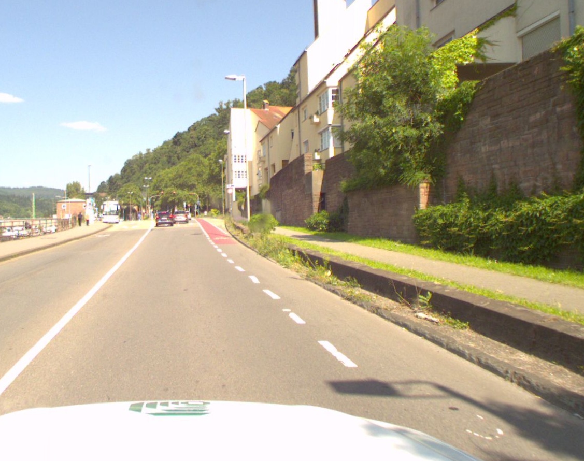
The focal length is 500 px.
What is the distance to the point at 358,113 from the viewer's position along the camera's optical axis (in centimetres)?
1720

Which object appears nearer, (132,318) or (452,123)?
(132,318)

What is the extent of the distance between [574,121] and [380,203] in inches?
324

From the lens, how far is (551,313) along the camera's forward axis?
23.2ft

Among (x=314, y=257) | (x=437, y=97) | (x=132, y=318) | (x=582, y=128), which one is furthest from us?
(x=437, y=97)

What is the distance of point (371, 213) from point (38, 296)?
14.4 meters

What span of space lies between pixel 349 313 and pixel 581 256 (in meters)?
5.10

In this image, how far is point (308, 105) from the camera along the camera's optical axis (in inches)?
1632

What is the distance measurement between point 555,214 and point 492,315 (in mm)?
5902

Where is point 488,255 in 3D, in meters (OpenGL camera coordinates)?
(4.50, -0.58, -13.92)

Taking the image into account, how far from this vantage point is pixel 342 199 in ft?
86.1

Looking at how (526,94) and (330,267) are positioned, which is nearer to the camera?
(330,267)

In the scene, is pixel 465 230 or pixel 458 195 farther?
pixel 458 195

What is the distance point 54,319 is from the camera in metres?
6.73

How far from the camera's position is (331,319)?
7.57 metres

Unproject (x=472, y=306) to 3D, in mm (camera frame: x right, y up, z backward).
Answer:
(2009, -878, -6773)

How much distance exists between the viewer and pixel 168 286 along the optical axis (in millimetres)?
10088

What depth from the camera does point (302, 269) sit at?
1188 cm

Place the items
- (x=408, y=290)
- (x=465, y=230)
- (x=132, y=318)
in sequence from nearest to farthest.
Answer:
(x=132, y=318) → (x=408, y=290) → (x=465, y=230)

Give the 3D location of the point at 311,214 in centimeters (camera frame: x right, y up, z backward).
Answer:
(74, 91, -2915)

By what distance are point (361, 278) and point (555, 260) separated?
13.9 feet

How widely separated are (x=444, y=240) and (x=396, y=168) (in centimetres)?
391

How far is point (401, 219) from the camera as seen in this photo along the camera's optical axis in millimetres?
18377
